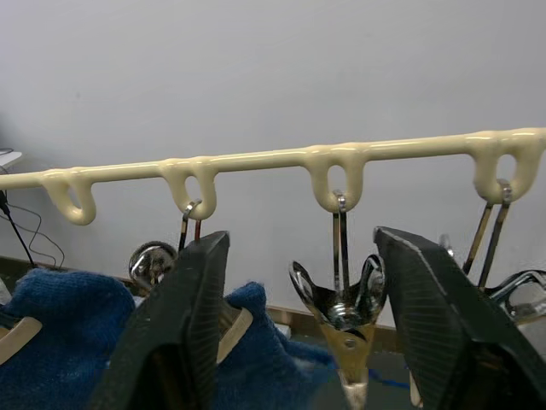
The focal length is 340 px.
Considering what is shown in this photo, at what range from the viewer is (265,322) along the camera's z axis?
0.450ft

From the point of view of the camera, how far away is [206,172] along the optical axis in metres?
0.096

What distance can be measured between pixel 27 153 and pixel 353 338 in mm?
1126

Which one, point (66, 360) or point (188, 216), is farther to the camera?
point (66, 360)

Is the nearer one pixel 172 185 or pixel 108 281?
pixel 172 185

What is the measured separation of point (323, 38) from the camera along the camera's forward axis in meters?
0.656

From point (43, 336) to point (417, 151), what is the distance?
16.7 cm

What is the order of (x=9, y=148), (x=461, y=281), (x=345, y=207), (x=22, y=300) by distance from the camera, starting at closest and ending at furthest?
(x=461, y=281), (x=345, y=207), (x=22, y=300), (x=9, y=148)

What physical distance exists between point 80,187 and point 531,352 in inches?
5.90

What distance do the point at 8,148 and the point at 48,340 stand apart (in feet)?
3.508

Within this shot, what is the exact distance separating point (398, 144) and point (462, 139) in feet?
0.062

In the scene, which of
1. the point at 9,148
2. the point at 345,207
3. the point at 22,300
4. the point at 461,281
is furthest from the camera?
the point at 9,148

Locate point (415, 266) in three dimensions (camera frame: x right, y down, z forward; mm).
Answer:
(35, 16, 80)

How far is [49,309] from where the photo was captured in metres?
0.139

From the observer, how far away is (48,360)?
0.145 metres

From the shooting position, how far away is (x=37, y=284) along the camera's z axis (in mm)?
136

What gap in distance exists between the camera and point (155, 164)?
0.426 feet

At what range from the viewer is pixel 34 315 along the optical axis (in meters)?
0.138

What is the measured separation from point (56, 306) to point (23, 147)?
1.032 m

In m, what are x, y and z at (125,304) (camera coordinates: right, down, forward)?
(-0.071, 0.050, 0.160)

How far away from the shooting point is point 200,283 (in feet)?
0.239

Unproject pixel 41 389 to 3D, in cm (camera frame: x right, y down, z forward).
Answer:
(-10.3, 8.4, 14.5)
